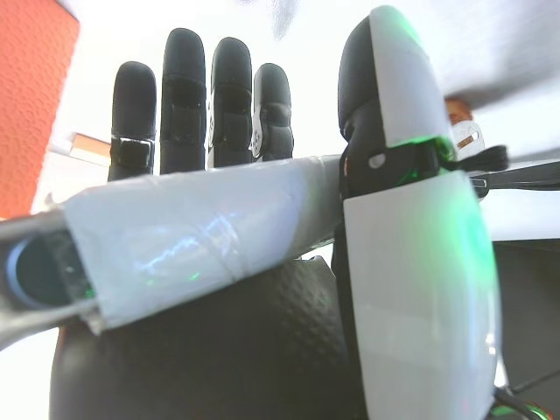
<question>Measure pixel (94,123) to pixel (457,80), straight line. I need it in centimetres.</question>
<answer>around 28.3 cm</answer>
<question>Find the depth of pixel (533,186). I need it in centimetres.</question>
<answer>around 21.7 cm</answer>
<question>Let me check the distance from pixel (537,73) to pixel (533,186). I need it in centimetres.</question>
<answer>around 11.2 cm</answer>
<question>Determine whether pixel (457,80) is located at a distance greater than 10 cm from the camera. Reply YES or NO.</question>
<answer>YES</answer>
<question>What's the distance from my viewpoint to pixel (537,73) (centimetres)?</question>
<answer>around 14.4 cm</answer>
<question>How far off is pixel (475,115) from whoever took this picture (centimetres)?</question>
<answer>around 18.5 cm</answer>
